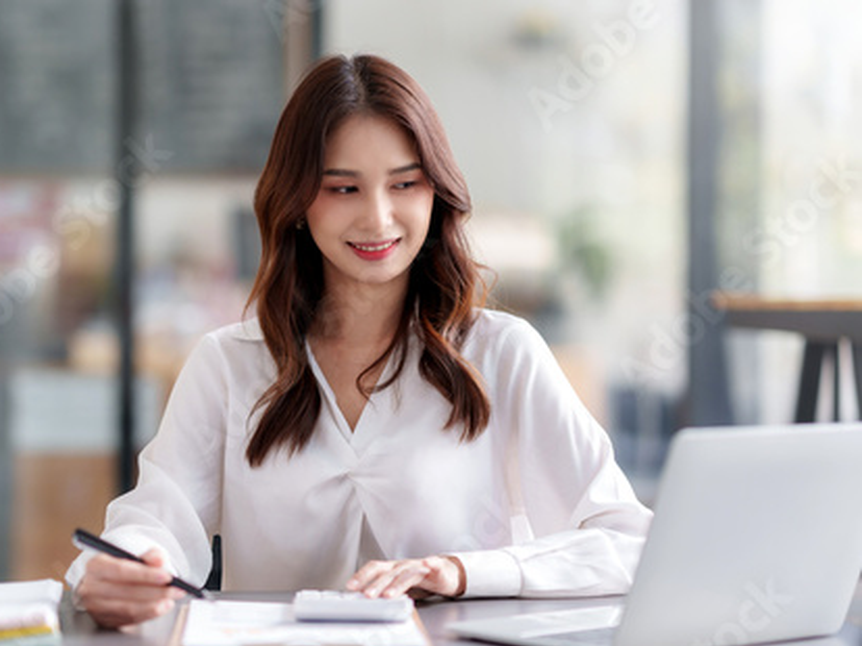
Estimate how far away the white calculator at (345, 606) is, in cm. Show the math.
Edge pixels: (292, 605), (414, 607)
True span ≈ 8.9 cm
Span in the image = √((414 - 292)² + (607 - 605)²) = 122 px
Focal length ≈ 2520 px
Depth = focal length × true span / span in the image = 2520 × 8.9 / 122 = 183.8 cm
